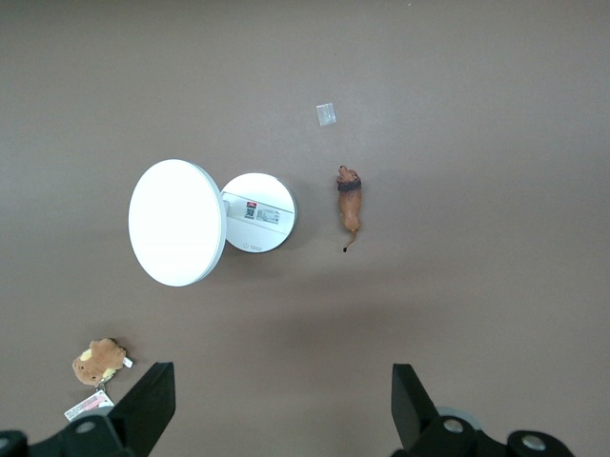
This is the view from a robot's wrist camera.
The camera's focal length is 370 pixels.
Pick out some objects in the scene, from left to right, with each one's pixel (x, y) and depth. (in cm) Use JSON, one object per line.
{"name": "brown plush keychain", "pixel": [95, 366], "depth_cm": 58.8}
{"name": "white round lamp", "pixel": [180, 222], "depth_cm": 33.4}
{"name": "clear plastic piece", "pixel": [326, 114], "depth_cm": 55.1}
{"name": "brown animal figurine", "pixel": [349, 184], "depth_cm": 49.1}

